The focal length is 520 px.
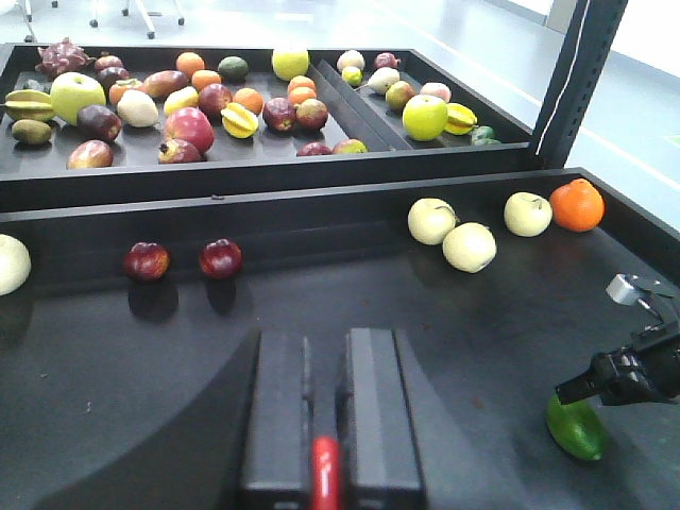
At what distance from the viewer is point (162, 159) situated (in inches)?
38.28

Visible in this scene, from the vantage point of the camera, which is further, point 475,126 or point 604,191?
point 475,126

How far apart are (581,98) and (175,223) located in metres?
0.768

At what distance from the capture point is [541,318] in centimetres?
78.5

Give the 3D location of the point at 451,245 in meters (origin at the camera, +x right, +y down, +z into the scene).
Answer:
(0.201, 0.023, 0.841)

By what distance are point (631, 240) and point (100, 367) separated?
0.898 metres

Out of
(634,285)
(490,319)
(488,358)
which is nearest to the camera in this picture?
(634,285)

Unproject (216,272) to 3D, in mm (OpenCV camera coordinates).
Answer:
(-159, 59, 756)

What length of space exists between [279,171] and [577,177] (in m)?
0.594

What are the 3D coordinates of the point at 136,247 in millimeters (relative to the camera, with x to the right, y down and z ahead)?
(-272, 22, 751)

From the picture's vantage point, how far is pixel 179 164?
0.926 meters

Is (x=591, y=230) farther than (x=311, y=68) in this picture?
No

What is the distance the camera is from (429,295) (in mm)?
807

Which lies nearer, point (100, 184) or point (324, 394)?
point (324, 394)

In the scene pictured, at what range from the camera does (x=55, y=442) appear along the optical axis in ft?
1.814

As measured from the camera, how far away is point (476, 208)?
1.020m

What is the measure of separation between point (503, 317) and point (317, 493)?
0.752 meters

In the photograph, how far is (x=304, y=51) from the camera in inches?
58.43

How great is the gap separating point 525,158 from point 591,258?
285 millimetres

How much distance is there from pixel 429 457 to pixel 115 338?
0.675 m

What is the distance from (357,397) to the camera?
0.289ft

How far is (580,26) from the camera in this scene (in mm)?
933

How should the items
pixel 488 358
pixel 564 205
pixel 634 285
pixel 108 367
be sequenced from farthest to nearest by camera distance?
pixel 564 205 → pixel 488 358 → pixel 108 367 → pixel 634 285
